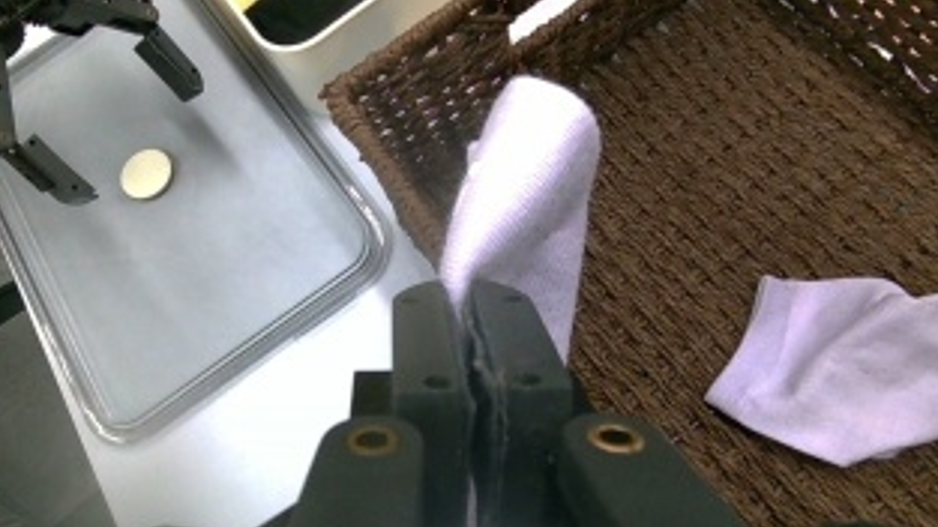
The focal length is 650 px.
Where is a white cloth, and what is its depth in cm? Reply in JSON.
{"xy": [867, 363], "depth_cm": 28.4}
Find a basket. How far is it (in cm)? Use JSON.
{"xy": [801, 76], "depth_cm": 35.4}
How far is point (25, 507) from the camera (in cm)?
48.9
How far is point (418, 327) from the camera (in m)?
0.095
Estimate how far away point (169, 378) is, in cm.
37.4
